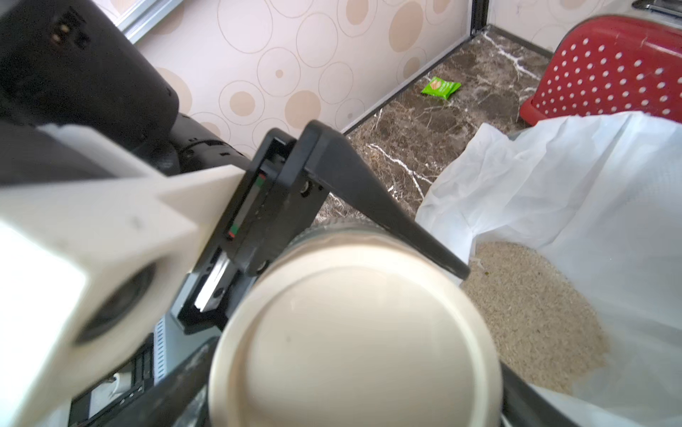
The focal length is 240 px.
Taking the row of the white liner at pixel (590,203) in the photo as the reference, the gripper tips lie below it.
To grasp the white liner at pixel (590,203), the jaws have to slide right.
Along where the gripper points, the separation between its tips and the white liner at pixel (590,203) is 16.5 centimeters.
